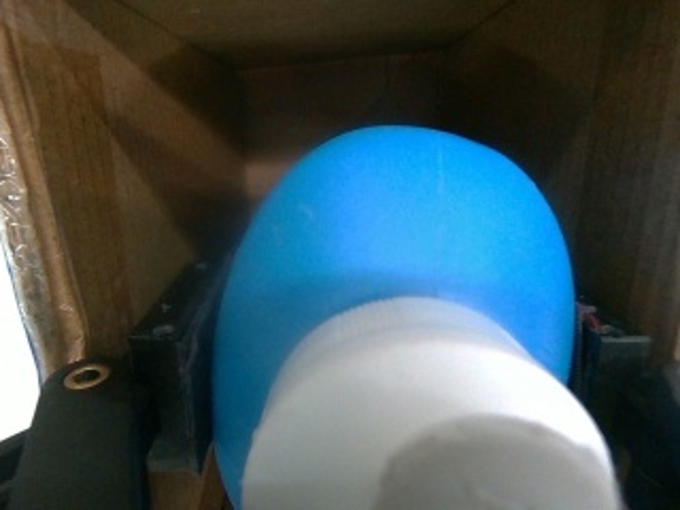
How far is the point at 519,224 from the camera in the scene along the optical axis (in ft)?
0.247

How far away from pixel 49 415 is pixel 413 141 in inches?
2.58

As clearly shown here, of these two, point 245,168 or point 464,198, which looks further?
point 245,168

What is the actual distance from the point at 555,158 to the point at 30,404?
0.323 meters

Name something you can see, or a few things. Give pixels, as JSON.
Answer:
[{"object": "white cap", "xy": [400, 351]}]

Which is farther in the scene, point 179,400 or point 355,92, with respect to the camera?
point 355,92

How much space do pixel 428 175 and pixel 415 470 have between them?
0.043 meters

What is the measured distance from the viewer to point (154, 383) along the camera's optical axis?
7.1 cm

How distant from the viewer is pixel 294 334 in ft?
0.231

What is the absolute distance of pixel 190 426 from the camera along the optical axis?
0.240 feet

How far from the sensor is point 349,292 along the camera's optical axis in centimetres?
6.9

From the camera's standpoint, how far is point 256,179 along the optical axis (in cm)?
23.8

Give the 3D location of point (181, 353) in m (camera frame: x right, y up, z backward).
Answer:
(-0.025, -0.015, -0.070)

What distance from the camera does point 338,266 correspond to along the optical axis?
0.228 feet

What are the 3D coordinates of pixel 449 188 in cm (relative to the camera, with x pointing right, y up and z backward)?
(1.7, 1.0, -7.2)

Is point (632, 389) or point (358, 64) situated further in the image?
point (358, 64)

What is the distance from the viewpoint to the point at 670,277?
7.3 centimetres

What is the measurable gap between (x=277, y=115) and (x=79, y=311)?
0.588 feet
